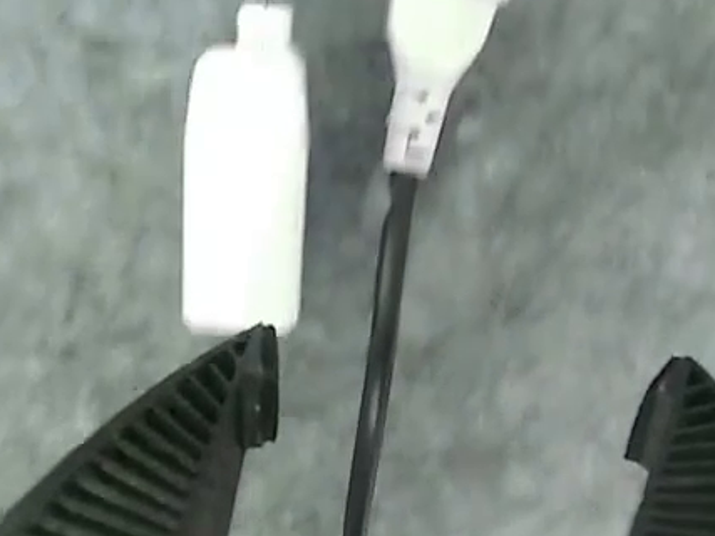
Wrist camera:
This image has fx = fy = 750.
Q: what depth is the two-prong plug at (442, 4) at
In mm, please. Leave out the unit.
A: 150
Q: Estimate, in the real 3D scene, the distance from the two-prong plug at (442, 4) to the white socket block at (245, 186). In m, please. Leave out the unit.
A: 0.054
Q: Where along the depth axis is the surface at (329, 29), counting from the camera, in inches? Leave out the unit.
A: 6.2
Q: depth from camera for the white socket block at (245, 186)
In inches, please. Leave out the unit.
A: 5.6
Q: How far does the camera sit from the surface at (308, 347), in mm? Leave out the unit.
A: 177
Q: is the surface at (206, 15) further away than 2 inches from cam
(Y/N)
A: Y
